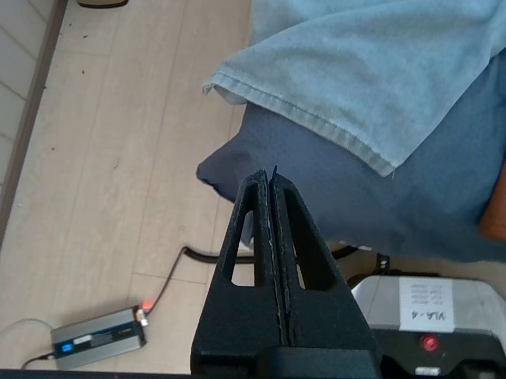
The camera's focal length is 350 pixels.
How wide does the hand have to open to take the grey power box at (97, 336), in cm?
~11.0 cm

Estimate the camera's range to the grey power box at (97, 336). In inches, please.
~36.5 in

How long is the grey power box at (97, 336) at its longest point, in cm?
~24.4 cm

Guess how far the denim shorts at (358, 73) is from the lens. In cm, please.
~35.2 cm

